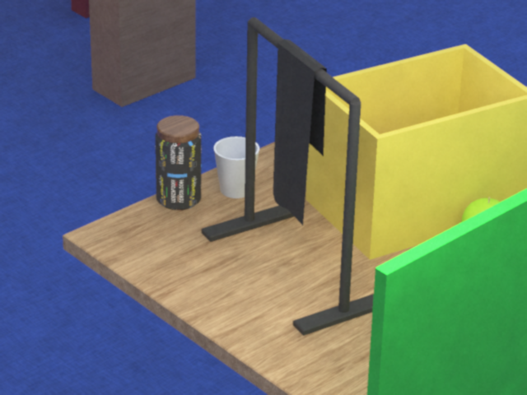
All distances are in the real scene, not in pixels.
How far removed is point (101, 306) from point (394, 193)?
1.539m

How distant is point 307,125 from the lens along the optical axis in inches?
95.60

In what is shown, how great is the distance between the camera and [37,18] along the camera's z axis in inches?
208.47

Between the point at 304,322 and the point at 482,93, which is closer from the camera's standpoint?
the point at 304,322

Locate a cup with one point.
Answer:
[232, 165]

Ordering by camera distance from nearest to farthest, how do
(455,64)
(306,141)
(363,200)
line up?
1. (306,141)
2. (363,200)
3. (455,64)

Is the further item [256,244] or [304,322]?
[256,244]

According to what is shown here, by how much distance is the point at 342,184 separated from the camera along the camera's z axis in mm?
2661

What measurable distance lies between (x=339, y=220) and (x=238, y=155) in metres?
0.225

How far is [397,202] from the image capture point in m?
2.610

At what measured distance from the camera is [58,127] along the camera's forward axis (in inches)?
185.66

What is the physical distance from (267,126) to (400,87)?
1.996 metres

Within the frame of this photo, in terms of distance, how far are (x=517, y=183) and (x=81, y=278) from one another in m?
1.627

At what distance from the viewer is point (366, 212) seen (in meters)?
2.614

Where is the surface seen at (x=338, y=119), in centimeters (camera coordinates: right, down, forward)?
(11.6, -12.2, 262.0)

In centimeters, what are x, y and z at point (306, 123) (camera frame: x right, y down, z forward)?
(6.3, -10.7, 242.9)

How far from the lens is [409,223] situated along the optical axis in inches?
104.18

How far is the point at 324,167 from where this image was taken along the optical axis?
8.864 feet
